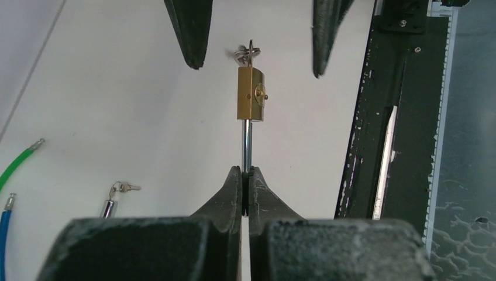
[request] Quick one: depth of the small rectangular brass padlock?
[reply] 12.4 centimeters
[request] Actual length of the small rectangular brass padlock, please.
[reply] 2.6 centimeters
